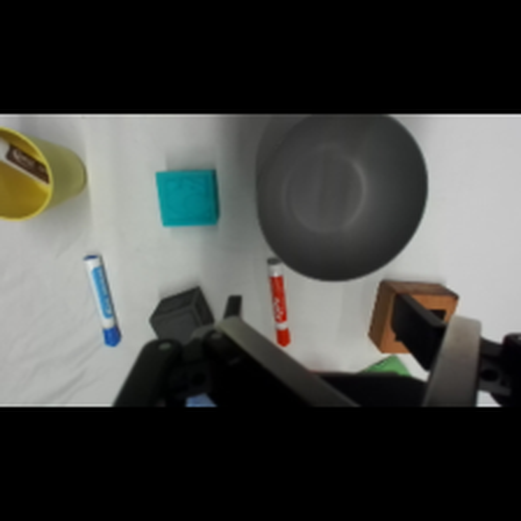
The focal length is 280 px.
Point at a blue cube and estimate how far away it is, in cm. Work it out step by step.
Pixel: (184, 198)
Endpoints: (162, 200), (218, 196)
Apparent size = sqrt((218 - 162)**2 + (200 - 196)**2) = 56 px
True size ~ 5.6 cm
Depth = focal length * true size / apparent size = 280 * 5.6 / 56 = 28.0 cm
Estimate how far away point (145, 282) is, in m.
0.36
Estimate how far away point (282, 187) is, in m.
0.33
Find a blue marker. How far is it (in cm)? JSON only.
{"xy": [94, 263], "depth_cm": 33.7}
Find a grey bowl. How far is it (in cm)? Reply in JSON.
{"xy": [340, 198], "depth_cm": 34.4}
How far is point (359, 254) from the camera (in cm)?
33.8
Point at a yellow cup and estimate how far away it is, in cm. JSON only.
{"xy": [22, 198], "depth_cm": 29.2}
